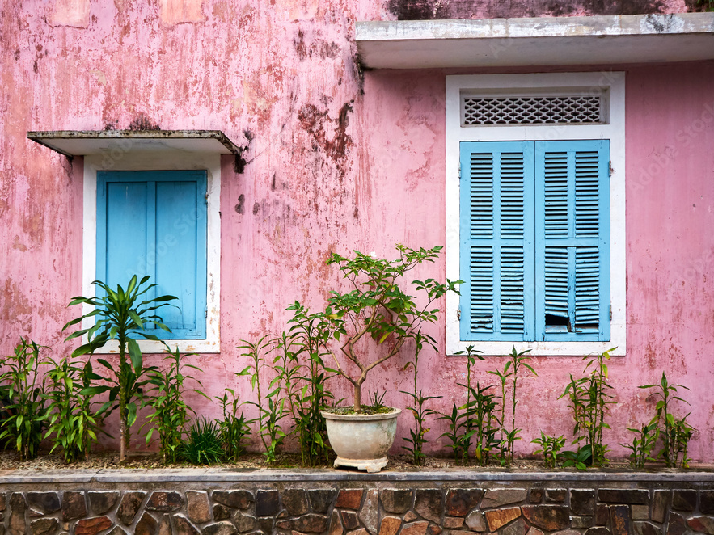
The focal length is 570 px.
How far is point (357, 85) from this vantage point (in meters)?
4.68

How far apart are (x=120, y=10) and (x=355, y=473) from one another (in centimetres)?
416

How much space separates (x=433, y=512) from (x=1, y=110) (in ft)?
15.4

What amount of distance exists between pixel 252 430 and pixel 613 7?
4.43 m

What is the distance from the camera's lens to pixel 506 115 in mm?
4671

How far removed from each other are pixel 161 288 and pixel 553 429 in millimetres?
3326

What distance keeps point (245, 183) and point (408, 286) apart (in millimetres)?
1577

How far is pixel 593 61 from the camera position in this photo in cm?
453

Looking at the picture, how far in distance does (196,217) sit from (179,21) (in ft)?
5.40

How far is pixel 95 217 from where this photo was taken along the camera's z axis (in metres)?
4.68

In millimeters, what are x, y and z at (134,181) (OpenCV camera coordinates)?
(-1840, -713, 4696)

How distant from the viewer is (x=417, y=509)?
394 centimetres

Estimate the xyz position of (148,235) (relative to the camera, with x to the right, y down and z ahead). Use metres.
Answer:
(-1.71, -0.26, 4.66)

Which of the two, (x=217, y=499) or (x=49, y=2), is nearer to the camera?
(x=217, y=499)

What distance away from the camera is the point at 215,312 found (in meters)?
4.61

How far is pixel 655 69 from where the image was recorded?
4.60 metres

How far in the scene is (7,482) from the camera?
3.91 meters

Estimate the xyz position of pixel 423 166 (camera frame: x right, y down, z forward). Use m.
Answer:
(0.54, -0.82, 4.63)

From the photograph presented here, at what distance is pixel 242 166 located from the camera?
467cm

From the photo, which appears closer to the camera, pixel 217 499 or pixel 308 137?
pixel 217 499
